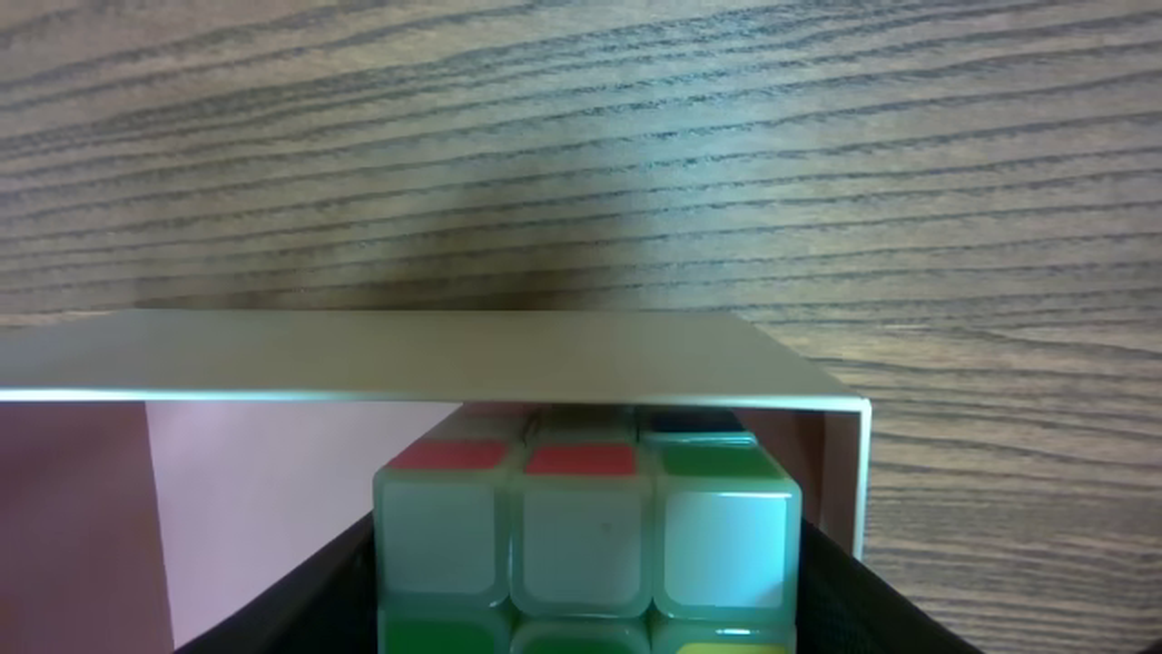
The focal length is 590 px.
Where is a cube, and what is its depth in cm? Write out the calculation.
Pixel: (583, 482)
Endpoints: (514, 528), (648, 531)
Apparent span = √((648 − 514)² + (531 − 528)²) = 134 px
Physical span ≈ 1.7 cm
Distance = focal length × physical span ÷ apparent span = 590 × 1.7 ÷ 134 = 7.5 cm
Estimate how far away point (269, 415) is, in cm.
18.9
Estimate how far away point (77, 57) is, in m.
0.174
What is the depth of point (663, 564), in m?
0.075
